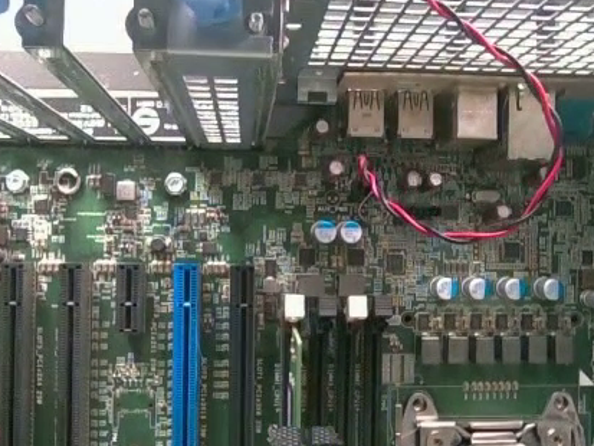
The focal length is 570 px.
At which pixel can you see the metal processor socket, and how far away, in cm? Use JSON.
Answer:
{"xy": [491, 435], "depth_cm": 21.5}

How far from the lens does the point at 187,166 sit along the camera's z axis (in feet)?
0.701

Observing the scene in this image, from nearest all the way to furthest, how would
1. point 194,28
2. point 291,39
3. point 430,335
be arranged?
point 194,28 → point 291,39 → point 430,335

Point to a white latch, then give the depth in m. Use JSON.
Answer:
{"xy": [294, 308], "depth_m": 0.196}

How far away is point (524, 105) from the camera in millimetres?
195

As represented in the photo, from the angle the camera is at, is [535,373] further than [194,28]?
Yes

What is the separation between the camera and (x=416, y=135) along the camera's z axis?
0.673ft

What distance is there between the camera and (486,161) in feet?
0.701

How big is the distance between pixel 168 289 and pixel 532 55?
5.72 inches

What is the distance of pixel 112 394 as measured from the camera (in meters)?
0.208

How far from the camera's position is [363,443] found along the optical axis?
0.696 feet

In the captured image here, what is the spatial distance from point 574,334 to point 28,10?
0.711 feet

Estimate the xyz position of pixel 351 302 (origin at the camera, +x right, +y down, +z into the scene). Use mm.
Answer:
(19, 28, 198)

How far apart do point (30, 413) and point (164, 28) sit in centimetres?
16.1

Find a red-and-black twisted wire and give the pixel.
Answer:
(558, 143)

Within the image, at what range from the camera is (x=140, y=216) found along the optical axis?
0.693 feet

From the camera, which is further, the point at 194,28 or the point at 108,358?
the point at 108,358

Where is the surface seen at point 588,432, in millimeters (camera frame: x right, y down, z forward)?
(115, 82, 224)

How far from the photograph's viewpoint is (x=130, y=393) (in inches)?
8.20

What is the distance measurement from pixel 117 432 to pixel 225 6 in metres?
0.167
